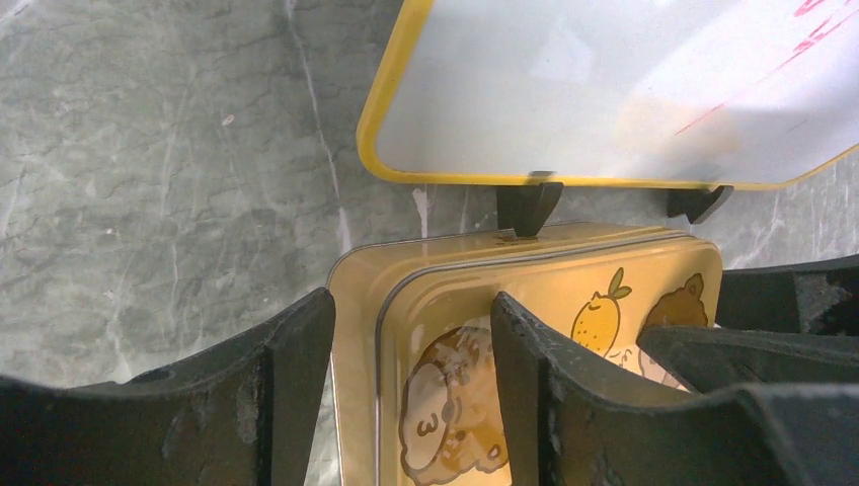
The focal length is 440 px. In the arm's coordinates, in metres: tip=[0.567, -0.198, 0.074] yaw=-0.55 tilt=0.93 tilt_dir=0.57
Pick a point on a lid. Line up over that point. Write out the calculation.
Lid: pixel (660, 93)
Going straight down, the gripper lands at: (410, 297)
Error right in the picture ≈ 0.104 m
Error up in the picture ≈ 0.079 m
Picture right, in the arm's axes = (cos(yaw), sin(yaw)) = (cos(-0.55), sin(-0.55)) = (0.853, -0.523)
Picture up, in the arm's axes = (-sin(yaw), cos(yaw)) = (0.523, 0.853)
Move = error right × picture right + error up × picture up = 0.104 × (0.853, -0.523) + 0.079 × (0.523, 0.853) = (0.130, 0.013) m
New position = tip + move = (0.567, -0.198) + (0.130, 0.013) = (0.697, -0.185) m
Length of the move = √(0.130² + 0.013²) = 0.131 m
Lined up already (within 0.02 m)? 0.131 ≥ 0.02, so no
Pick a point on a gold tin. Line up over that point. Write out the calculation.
Gold tin: pixel (610, 278)
Going straight down, the gripper lands at: (410, 297)
Error right in the picture ≈ 0.084 m
Error up in the picture ≈ 0.002 m
Picture right, in the arm's axes = (cos(yaw), sin(yaw)) = (cos(-0.55), sin(-0.55)) = (0.853, -0.523)
Picture up, in the arm's axes = (-sin(yaw), cos(yaw)) = (0.523, 0.853)
Move = error right × picture right + error up × picture up = 0.084 × (0.853, -0.523) + 0.002 × (0.523, 0.853) = (0.073, -0.042) m
New position = tip + move = (0.567, -0.198) + (0.073, -0.042) = (0.640, -0.240) m
Length of the move = √(0.073² + (-0.042)²) = 0.084 m
Lined up already (within 0.02 m)? 0.084 ≥ 0.02, so no
